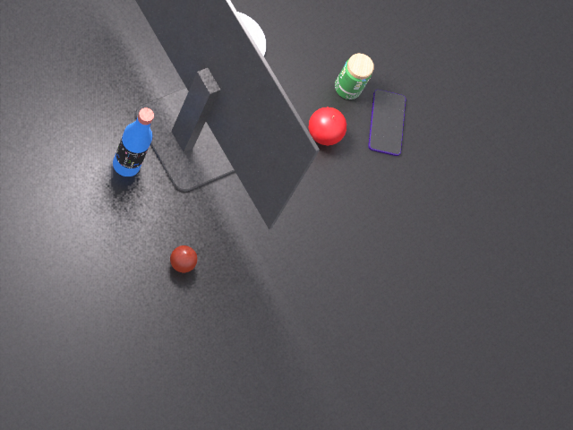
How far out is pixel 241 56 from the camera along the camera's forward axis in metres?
3.53

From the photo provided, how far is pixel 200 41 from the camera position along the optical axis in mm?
3668

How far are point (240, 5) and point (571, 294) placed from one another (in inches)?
38.81

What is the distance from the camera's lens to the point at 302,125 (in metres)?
3.42

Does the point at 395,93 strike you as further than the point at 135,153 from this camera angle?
Yes

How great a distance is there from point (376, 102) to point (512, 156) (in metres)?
0.34

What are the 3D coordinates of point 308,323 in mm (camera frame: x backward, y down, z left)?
(-3816, 229, -46)

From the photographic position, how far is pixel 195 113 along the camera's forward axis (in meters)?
3.76

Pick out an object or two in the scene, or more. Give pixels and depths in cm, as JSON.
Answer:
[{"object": "phone", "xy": [387, 123], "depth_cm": 406.1}, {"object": "bottle", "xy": [134, 144], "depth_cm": 372.2}]

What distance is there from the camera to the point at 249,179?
3.72 meters

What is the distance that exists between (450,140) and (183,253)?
723 millimetres

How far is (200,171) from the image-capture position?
3888 mm

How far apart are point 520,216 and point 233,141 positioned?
2.415 feet

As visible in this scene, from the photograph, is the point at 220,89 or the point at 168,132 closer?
the point at 220,89

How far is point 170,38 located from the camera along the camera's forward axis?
12.441 feet

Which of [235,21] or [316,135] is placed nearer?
[235,21]

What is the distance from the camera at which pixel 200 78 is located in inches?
144.49

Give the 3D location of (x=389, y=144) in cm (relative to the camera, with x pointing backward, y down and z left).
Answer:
(-403.9, -15.7, -22.9)
